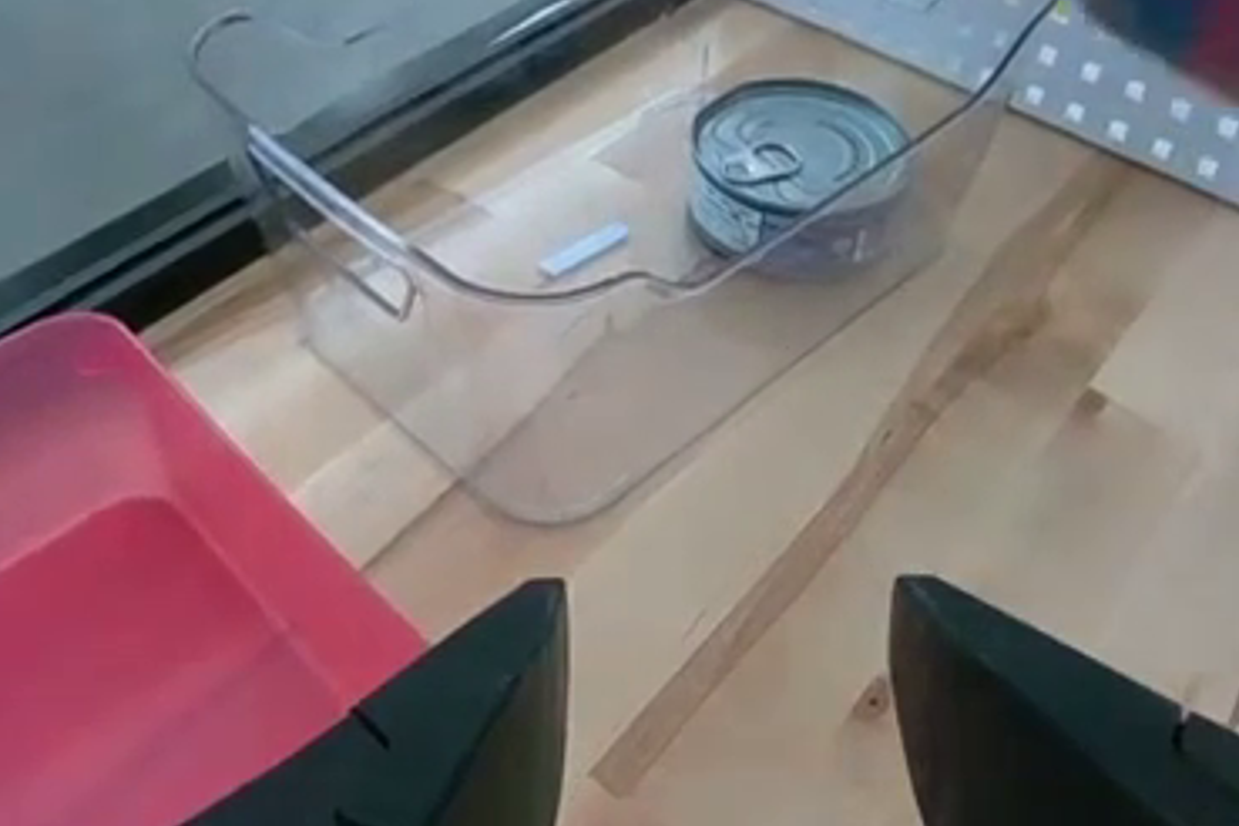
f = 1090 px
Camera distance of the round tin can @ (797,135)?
16.4 inches

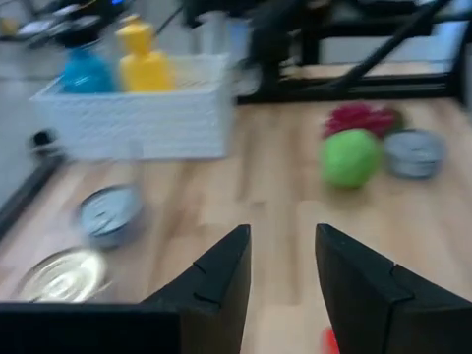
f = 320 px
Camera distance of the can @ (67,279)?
12.9 inches

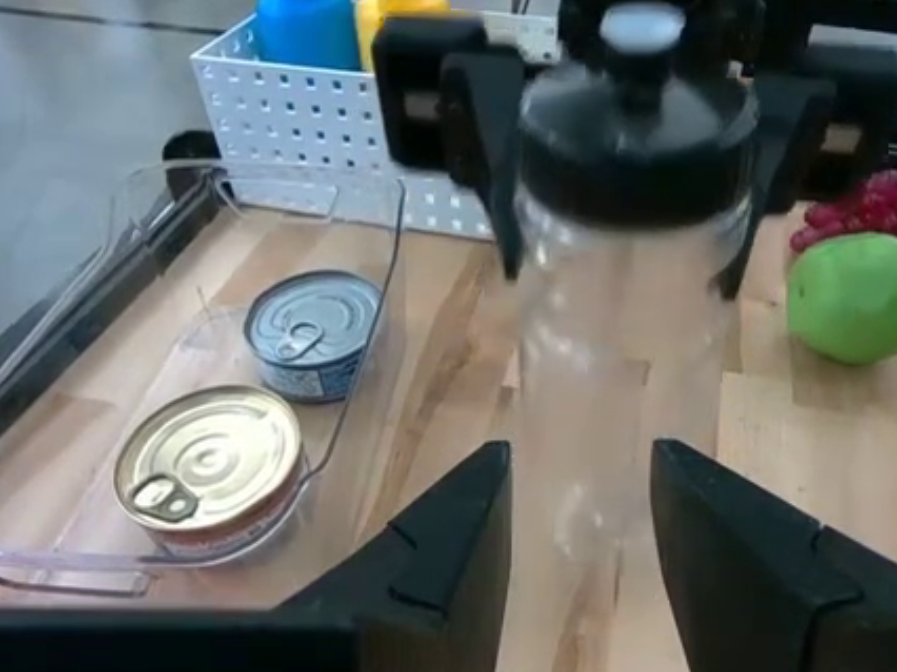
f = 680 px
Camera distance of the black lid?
6.5 inches

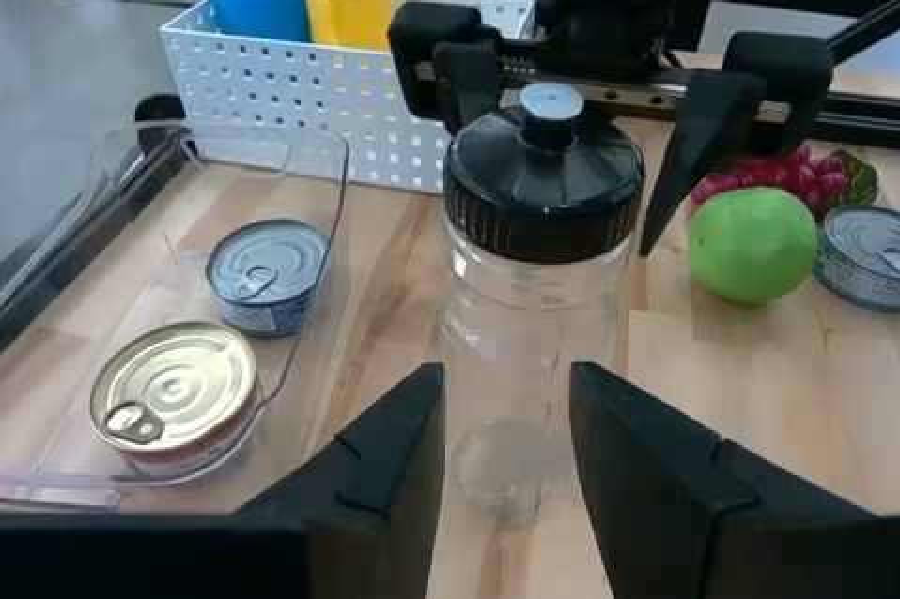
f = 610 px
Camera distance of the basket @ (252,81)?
19.4 inches

